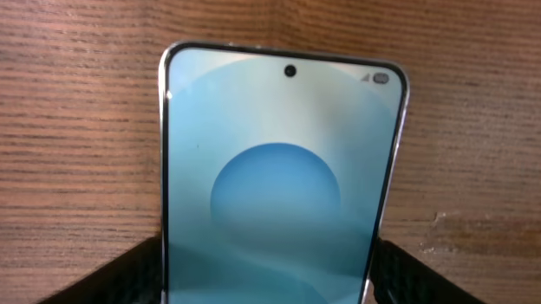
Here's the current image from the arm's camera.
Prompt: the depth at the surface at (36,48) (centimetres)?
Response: 8.0

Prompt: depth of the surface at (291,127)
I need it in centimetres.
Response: 8.4

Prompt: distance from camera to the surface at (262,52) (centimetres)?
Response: 8.2

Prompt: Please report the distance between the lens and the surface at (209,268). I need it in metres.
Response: 0.094

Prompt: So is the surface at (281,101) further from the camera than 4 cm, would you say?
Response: Yes

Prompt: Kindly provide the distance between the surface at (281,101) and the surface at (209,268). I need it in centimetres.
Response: 6.0

